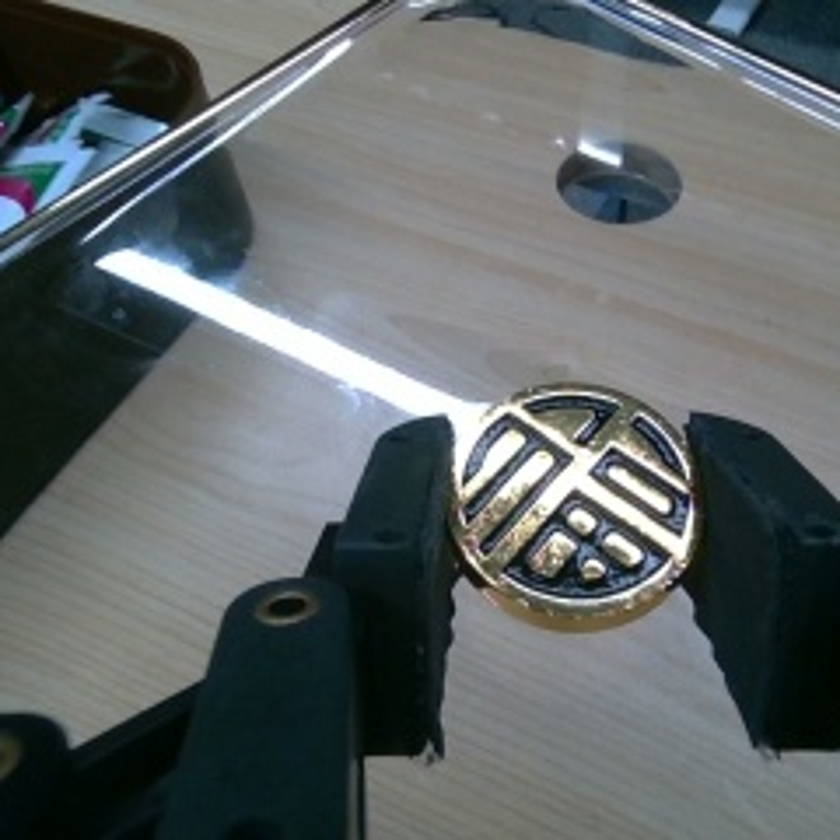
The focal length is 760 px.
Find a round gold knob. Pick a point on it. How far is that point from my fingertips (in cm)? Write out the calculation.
Where the fingertips would meet: pixel (562, 478), depth ~ 11.2 cm
Round gold knob: pixel (572, 516), depth ~ 9.1 cm
Ahead = object depth - fingertip depth = 9.1 - 11.2 = -2.1 cm
Right of the fingertips ~ -0.1 cm
Down from the fingertips ~ 0.3 cm
Total distance = sqrt(ahead**2 + right**2 + down**2) = sqrt((-2.1)**2 + (-0.1)**2 + 0.3**2) = 2.1 cm
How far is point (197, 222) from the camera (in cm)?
28.0
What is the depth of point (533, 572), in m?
0.088
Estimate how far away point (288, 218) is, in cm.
29.9
